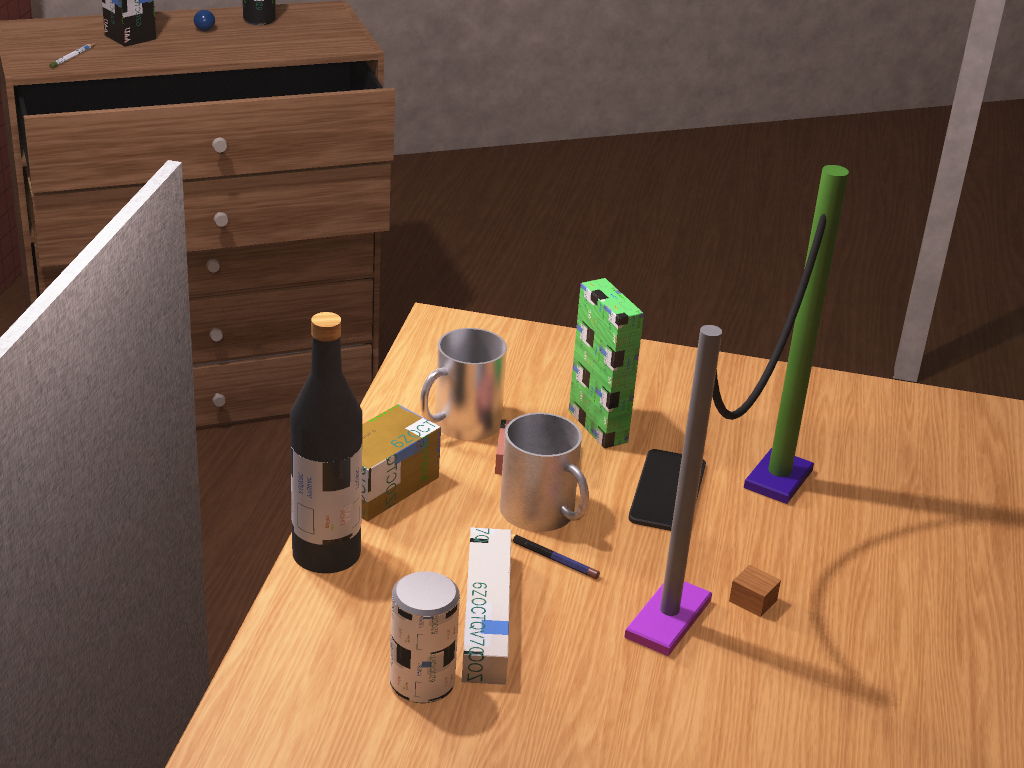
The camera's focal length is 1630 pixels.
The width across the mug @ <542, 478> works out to 0.3 ft.
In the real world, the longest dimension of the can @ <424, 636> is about 0.4 ft.
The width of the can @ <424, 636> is 0.2 ft.
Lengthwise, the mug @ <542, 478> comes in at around 0.4 ft.
